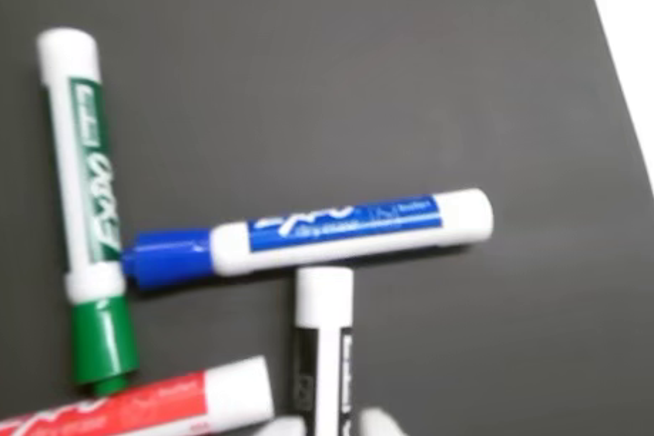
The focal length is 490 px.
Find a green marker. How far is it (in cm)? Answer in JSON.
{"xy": [89, 200], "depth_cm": 15.8}
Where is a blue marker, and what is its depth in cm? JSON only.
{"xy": [311, 235], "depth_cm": 15.8}
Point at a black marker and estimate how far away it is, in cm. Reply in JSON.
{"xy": [322, 376], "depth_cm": 15.0}
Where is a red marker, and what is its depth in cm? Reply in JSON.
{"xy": [67, 435], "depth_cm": 14.3}
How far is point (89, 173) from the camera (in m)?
0.160
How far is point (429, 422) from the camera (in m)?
0.166
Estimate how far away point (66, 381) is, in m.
0.157
